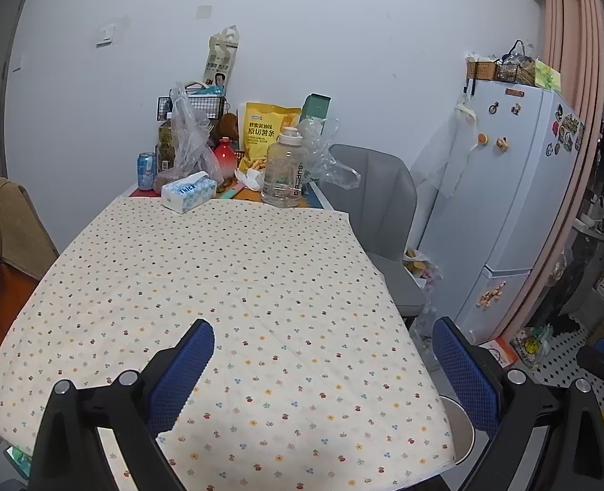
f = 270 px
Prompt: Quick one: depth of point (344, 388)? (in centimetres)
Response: 31 cm

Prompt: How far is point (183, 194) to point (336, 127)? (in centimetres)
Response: 71 cm

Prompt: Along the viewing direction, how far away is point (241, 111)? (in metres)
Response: 1.03 m

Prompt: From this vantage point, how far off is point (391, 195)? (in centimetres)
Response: 119 cm

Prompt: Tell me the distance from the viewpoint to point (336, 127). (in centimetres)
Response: 106 cm

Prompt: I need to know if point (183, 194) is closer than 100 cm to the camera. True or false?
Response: true

